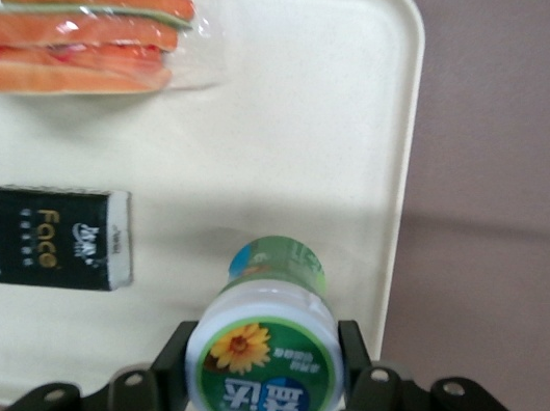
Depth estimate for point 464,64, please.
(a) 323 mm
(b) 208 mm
b
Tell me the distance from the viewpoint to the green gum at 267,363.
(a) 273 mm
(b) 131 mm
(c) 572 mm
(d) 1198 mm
b
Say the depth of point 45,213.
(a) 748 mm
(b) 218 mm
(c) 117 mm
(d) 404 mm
b
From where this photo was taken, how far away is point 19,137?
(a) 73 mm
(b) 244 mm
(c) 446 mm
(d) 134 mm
b
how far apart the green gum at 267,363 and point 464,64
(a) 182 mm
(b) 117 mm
a
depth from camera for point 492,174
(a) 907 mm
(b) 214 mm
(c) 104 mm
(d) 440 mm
b
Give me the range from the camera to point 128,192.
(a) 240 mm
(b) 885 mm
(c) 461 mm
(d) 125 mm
a
